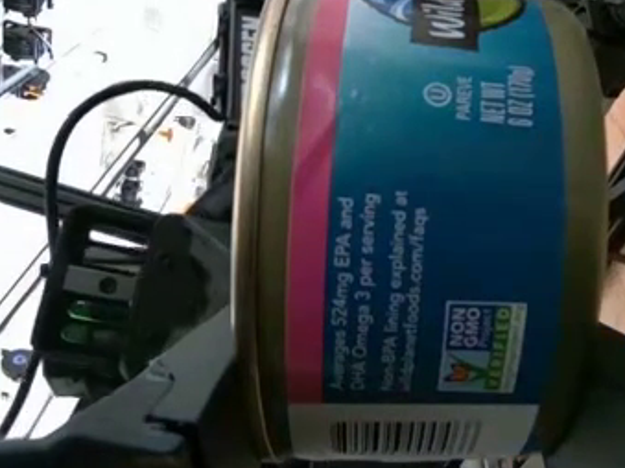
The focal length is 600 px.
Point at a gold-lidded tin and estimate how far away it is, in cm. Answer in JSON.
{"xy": [413, 312], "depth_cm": 7.4}
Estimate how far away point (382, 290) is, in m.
0.073
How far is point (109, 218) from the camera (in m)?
0.225
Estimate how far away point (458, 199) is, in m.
0.073
